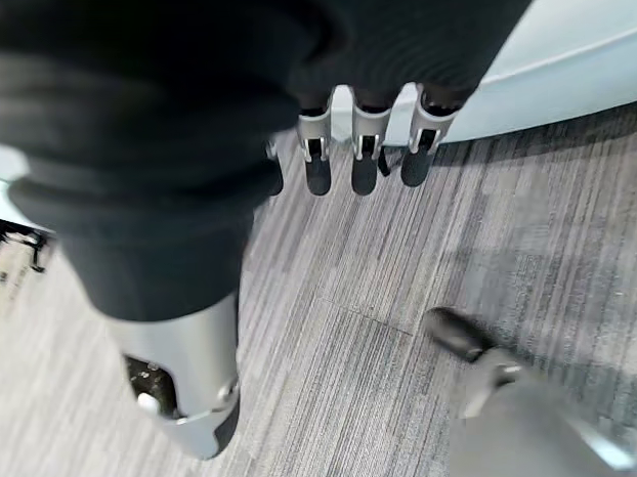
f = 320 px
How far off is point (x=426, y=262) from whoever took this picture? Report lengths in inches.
24.8 in
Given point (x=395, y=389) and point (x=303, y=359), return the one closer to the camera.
point (x=395, y=389)
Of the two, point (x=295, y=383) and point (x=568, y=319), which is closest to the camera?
point (x=568, y=319)
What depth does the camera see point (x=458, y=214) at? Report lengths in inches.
24.7 in
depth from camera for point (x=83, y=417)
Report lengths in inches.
51.2 in
